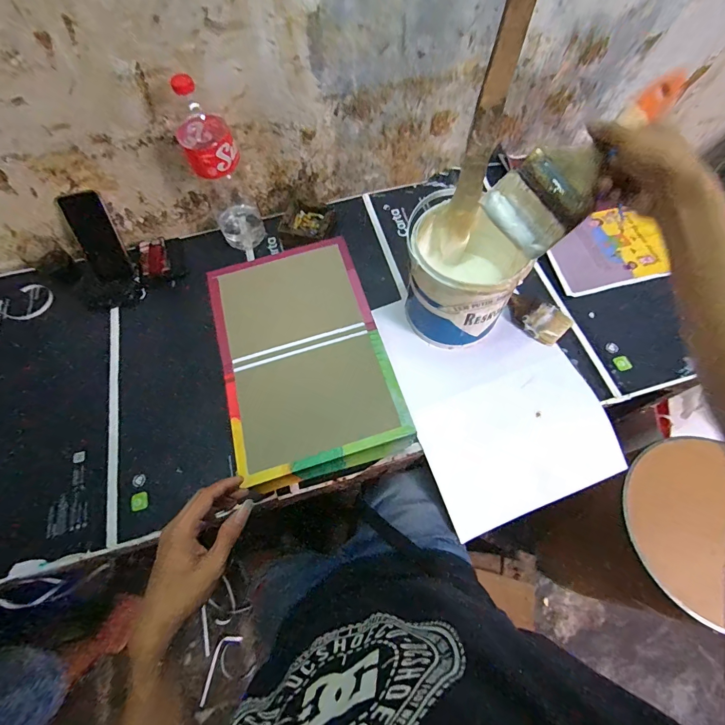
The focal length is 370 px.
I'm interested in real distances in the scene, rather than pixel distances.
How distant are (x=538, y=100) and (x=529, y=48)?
0.123 meters

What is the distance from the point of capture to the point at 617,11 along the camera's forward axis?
0.697 meters

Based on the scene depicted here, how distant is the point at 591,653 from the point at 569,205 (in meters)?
1.369

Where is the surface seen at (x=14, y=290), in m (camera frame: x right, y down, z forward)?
(-0.710, -0.148, 0.757)

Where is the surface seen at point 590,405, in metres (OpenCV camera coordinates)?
(0.378, 0.071, 0.615)

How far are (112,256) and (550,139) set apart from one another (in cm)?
101.2

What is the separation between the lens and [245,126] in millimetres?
678

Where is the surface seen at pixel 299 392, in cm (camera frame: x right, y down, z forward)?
(-13.1, 6.2, 76.7)

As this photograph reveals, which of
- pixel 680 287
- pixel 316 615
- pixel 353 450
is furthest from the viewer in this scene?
pixel 316 615

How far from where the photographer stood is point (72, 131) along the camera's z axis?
619mm

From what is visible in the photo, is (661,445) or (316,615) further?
(661,445)

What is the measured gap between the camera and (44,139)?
2.020 ft

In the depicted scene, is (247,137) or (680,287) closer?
(680,287)

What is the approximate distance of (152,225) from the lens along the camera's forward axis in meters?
0.793

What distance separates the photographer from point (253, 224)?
0.782 metres

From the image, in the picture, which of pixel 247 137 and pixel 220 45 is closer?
pixel 220 45

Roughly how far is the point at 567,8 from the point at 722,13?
369 millimetres

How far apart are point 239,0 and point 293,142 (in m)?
0.216

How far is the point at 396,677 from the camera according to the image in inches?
10.40

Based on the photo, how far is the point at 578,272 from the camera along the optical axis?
29.22 inches

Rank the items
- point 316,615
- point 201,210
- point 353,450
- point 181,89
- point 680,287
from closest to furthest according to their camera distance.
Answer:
point 680,287 → point 353,450 → point 181,89 → point 316,615 → point 201,210

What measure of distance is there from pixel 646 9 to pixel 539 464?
2.887 feet

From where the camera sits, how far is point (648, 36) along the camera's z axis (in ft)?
2.456
